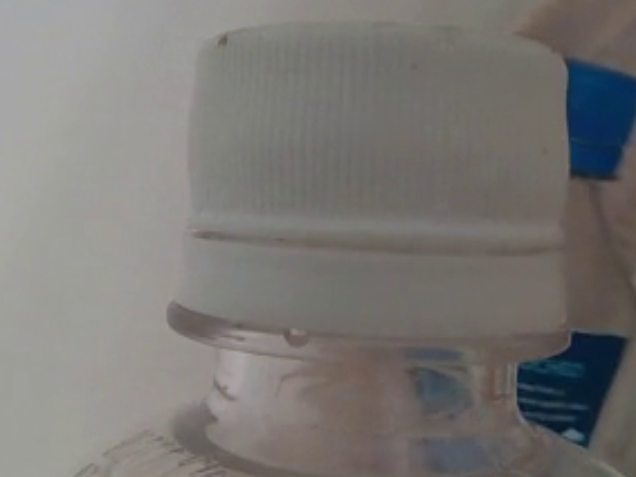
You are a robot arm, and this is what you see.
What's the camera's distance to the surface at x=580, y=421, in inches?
About 7.6 in.
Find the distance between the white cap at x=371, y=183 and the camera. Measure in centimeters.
The depth is 6.4 cm.
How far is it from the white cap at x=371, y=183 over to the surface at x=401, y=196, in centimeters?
About 0.2 cm.
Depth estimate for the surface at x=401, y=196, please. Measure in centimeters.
The surface at x=401, y=196 sits about 6.3 cm away.
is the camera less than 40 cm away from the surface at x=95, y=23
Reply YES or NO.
YES
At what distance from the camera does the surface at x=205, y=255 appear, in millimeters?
About 70 mm from the camera.
